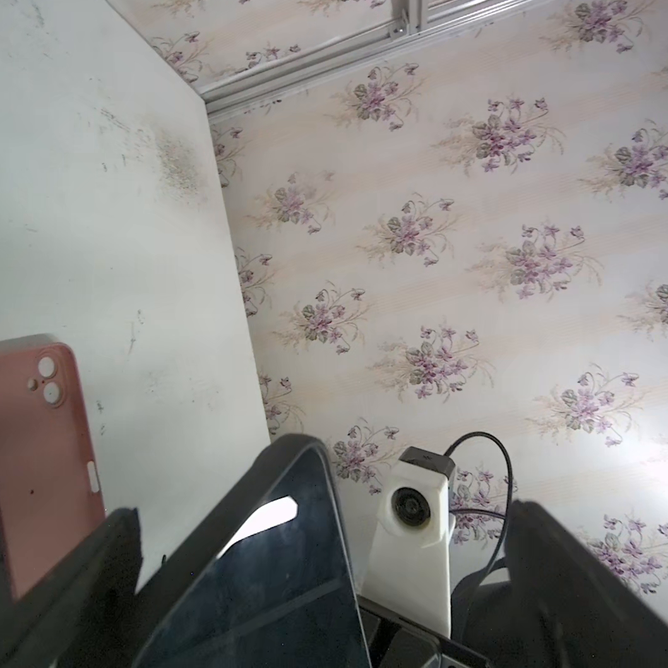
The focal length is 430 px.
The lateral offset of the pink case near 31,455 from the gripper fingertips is 195 mm to the left.
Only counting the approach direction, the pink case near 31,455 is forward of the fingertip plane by 140 mm.
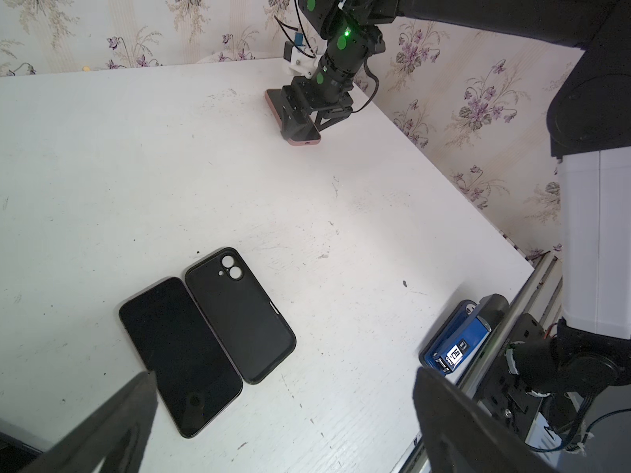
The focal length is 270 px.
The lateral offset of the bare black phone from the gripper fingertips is 116 mm to the left.
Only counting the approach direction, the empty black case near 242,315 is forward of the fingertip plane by 187 mm.
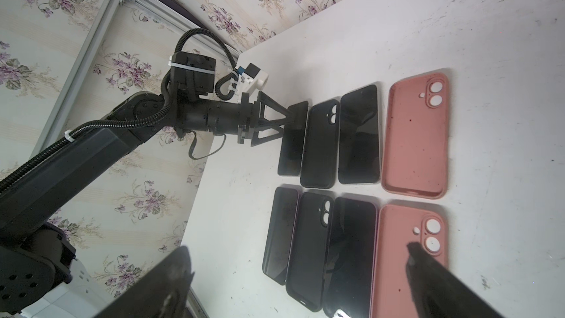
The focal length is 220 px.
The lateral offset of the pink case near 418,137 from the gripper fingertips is 160 mm to the right.
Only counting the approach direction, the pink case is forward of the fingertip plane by 195 mm.
